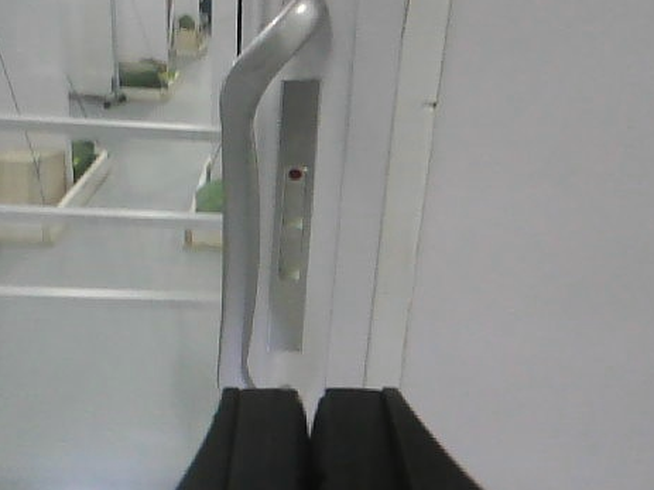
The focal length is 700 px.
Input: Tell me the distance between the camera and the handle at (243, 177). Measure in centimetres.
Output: About 43.7 cm.
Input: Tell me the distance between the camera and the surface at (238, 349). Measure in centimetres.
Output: About 48.0 cm.
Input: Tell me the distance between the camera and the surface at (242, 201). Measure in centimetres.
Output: About 44.3 cm.
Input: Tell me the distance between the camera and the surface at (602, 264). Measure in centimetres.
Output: About 54.3 cm.
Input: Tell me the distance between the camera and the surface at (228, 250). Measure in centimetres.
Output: About 45.3 cm.
